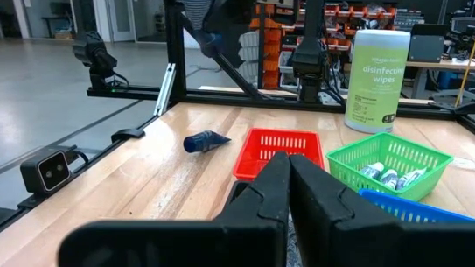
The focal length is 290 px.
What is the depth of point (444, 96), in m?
3.441
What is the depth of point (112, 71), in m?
0.871
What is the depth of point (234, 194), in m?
0.327
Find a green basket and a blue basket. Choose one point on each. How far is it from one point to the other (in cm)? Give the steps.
Green basket: at (403, 156), depth ≈ 46.3 cm
Blue basket: at (411, 212), depth ≈ 29.6 cm
Difference across the image ≈ 8.5 cm
Depth difference = 46.3 - 29.6 = 16.7 cm
Total distance = sqrt(difference across the image^2 + depth difference^2) = sqrt(8.5^2 + 16.7^2) = 18.7 cm
